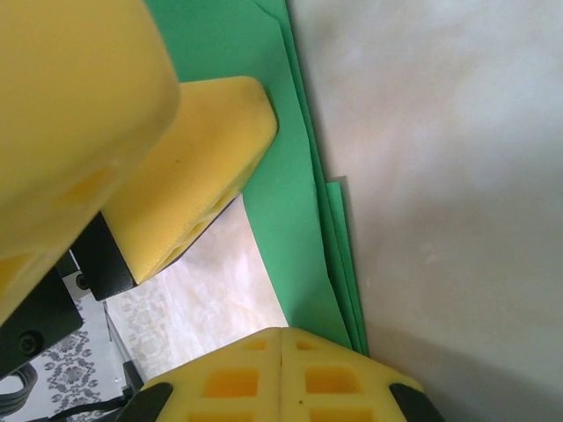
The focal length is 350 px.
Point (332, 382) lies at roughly 7 cm from the camera.
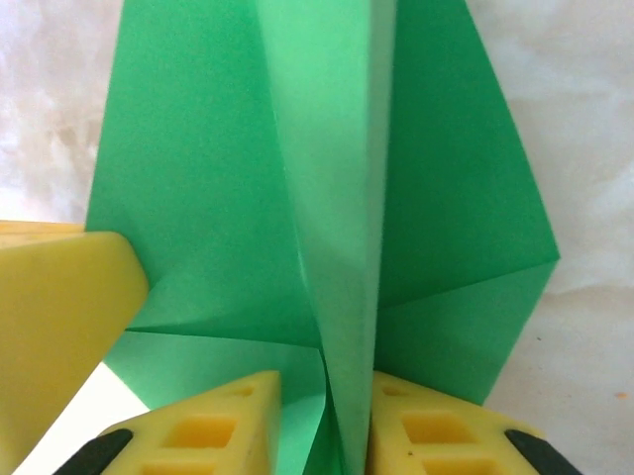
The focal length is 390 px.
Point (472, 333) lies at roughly 9 cm from the camera.
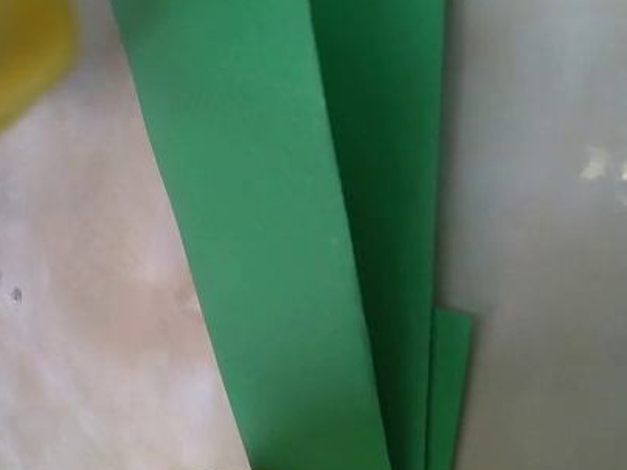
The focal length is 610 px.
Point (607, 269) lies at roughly 6 cm from the camera.
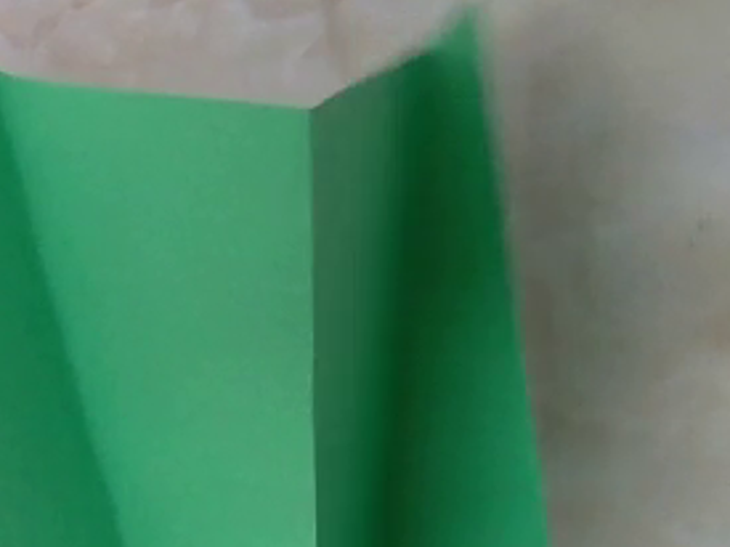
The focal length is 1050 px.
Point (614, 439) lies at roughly 19 cm from the camera.
